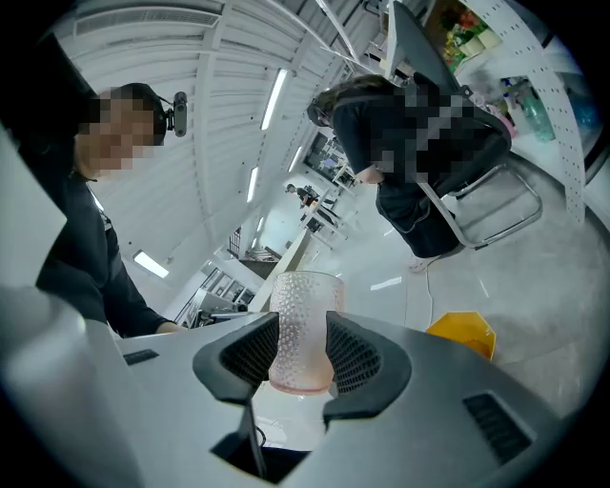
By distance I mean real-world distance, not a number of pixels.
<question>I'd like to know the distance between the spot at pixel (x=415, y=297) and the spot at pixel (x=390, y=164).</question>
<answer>75.9 cm</answer>
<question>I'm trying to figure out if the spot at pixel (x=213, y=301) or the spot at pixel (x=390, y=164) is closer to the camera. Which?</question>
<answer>The spot at pixel (x=213, y=301)</answer>
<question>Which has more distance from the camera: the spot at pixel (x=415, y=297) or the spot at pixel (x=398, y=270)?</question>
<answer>The spot at pixel (x=398, y=270)</answer>
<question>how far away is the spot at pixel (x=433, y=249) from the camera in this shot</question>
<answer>62.9 cm</answer>
